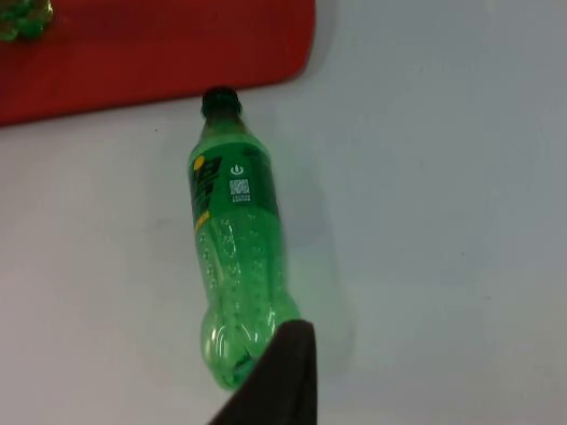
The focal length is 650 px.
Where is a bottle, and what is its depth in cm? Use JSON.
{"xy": [238, 233], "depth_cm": 41.1}
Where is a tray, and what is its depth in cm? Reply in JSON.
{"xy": [164, 17], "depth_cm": 64.7}
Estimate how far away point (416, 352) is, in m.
0.418
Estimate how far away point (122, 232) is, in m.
0.490
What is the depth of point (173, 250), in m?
0.477
